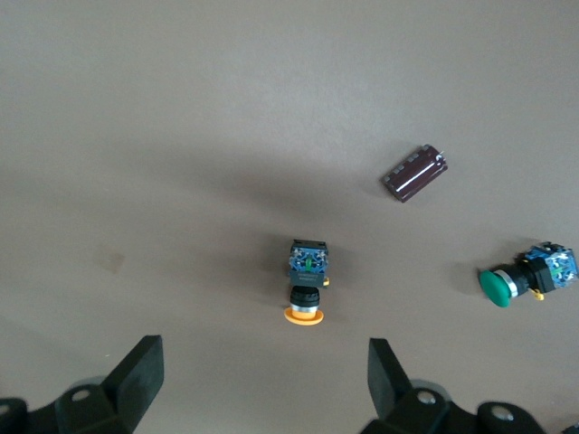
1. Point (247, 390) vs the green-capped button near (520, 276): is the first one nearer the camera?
no
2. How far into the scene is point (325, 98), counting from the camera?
approx. 32.4 cm
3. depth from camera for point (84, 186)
approx. 34.8 cm
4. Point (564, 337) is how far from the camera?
approx. 36.9 cm
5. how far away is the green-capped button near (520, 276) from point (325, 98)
approx. 25.1 cm
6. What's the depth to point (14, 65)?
approx. 32.5 cm
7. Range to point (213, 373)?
approx. 39.0 cm
